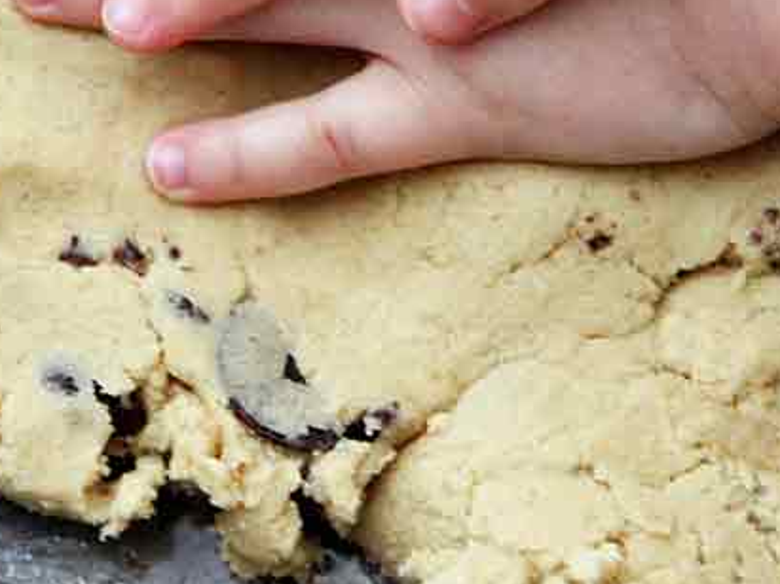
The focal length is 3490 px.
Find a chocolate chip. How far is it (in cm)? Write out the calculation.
Position in the image: (270, 383)
Edges: (228, 311), (314, 452)
Size in the image = √((314 - 228)² + (452 - 311)²) = 165 px
Physical size ≈ 1.8 cm
Distance from the camera = focal length · physical size / size in the image = 3490 · 1.8 / 165 = 38.1 cm
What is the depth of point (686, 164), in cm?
38.3
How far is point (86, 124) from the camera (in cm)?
39.1
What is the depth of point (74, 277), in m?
0.387
